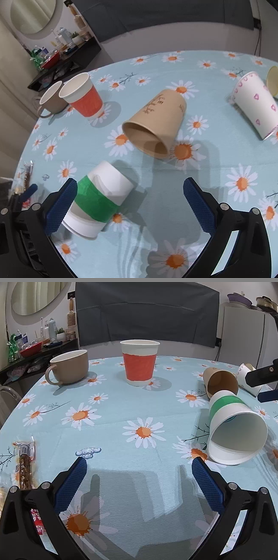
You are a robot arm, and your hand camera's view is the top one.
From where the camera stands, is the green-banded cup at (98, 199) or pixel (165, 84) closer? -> green-banded cup at (98, 199)
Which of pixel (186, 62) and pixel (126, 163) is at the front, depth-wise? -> pixel (126, 163)
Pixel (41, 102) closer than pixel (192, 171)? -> no
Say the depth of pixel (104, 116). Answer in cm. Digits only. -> 27.5
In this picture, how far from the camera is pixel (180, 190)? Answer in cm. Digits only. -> 15.7
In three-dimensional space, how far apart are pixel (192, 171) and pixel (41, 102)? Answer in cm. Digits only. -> 43.4
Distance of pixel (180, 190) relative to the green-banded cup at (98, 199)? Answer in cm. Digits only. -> 10.3
